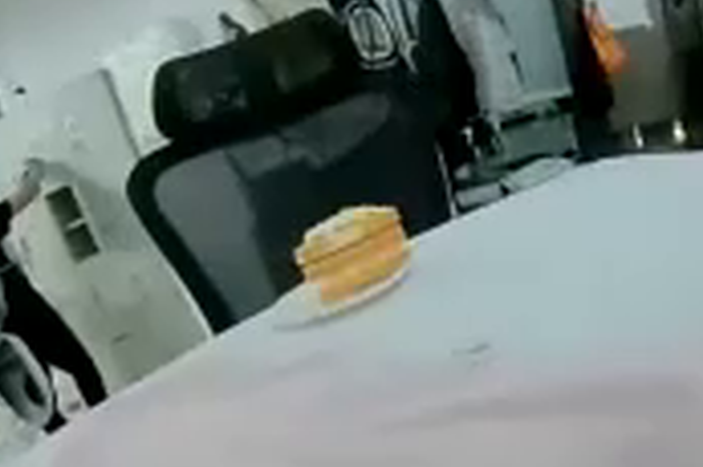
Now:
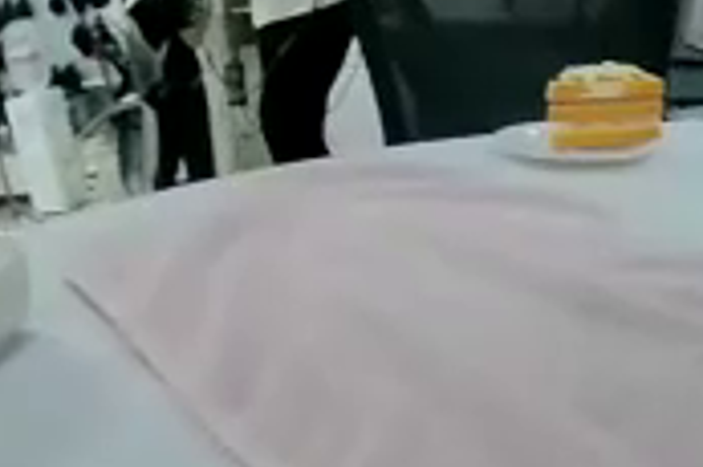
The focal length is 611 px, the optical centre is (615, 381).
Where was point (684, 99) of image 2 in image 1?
[519, 160]
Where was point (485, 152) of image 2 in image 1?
[265, 329]
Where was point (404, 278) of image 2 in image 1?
out of view
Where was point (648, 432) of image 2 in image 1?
out of view
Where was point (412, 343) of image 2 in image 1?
out of view
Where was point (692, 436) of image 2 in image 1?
out of view
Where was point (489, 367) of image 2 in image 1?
out of view
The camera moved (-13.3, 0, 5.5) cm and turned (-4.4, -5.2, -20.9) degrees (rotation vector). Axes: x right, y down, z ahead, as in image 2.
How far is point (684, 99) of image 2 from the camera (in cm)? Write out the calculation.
Match in image 1: (519, 160)
Lens distortion: too large to triangulate
Estimated depth ~ 350.7 cm
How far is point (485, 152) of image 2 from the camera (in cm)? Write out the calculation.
Match in image 1: (265, 329)
Lens distortion: too large to triangulate
Estimated depth ~ 54.9 cm
